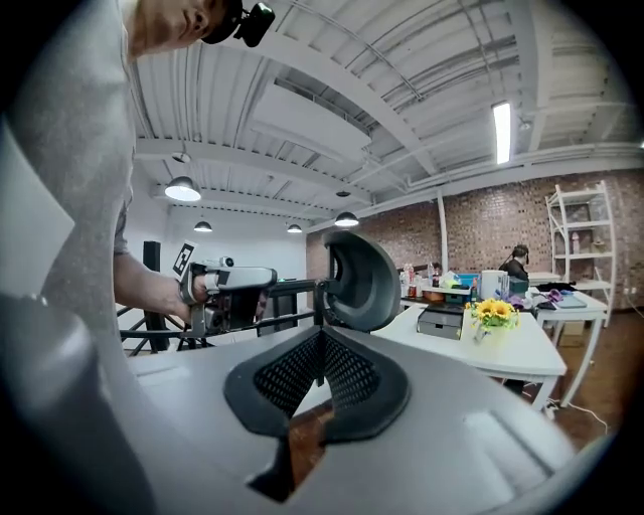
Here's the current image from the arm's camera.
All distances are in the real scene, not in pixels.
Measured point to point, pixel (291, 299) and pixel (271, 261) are 7.2 feet apart.
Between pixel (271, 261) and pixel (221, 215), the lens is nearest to pixel (221, 215).
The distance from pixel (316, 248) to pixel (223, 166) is 14.5 feet.
